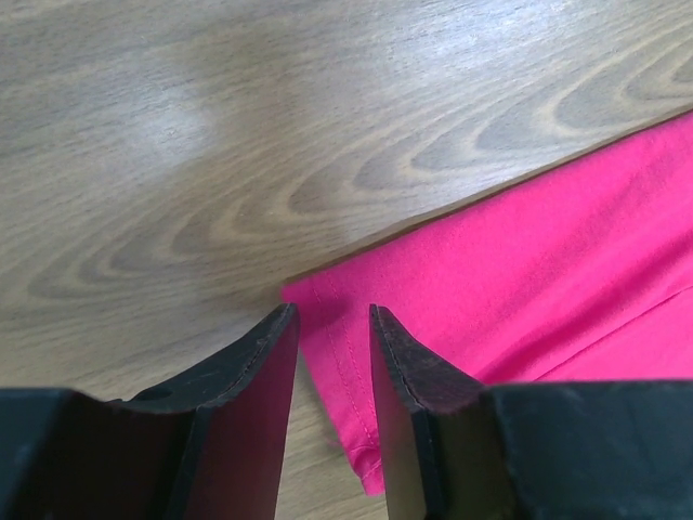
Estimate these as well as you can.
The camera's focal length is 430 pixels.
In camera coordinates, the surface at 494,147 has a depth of 0.168 m.
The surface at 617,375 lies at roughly 0.226 m from the camera.
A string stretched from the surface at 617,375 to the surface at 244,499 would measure 0.218 m.
